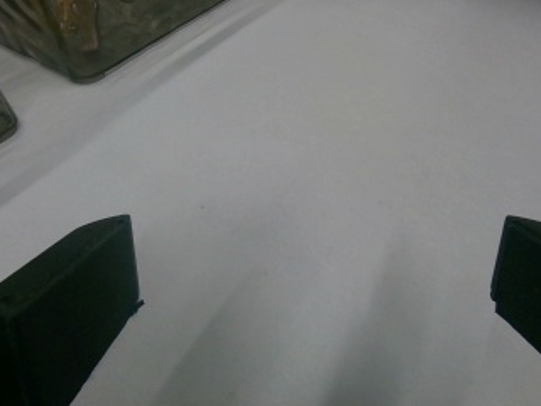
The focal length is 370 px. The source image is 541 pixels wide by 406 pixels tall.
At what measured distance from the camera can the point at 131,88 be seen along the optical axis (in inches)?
7.87

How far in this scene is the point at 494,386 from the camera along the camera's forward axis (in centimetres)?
11.7

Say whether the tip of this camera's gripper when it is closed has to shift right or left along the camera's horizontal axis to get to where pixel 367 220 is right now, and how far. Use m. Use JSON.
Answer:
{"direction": "right", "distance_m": 0.029}

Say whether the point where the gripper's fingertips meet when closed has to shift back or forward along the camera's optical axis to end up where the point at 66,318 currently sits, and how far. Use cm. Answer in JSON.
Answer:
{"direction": "back", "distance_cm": 5.0}

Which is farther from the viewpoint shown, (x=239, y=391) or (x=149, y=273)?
(x=149, y=273)

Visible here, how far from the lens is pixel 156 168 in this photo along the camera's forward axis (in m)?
0.166

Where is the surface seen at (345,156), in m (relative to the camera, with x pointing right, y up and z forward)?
(0.037, 0.023, 0.179)

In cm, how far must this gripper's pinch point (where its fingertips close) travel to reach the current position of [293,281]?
3.2

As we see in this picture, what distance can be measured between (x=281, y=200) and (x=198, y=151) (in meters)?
0.048

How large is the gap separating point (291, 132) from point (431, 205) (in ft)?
0.249

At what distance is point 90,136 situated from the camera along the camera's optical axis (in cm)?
17.6

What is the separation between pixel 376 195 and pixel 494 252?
0.176ft

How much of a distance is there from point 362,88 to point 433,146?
5.6 centimetres

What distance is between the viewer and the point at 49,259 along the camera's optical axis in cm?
6.8

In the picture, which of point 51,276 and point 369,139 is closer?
point 51,276

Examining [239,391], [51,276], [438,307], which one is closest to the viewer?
[51,276]

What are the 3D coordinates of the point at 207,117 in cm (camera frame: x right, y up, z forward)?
(-3.2, 4.4, 18.9)

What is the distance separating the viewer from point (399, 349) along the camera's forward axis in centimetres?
12.3

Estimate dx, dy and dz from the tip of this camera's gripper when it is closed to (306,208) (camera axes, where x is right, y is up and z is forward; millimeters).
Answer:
(3, 5, 44)

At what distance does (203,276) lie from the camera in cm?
13.6

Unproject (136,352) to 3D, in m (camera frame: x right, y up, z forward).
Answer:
(-0.043, -0.048, 0.118)

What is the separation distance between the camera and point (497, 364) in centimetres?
12.2

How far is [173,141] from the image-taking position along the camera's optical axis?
178 mm

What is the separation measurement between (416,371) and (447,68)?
0.196 meters

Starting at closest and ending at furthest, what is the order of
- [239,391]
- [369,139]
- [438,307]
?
[239,391] < [438,307] < [369,139]

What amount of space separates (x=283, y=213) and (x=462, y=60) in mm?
183

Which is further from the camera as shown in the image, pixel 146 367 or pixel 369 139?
pixel 369 139
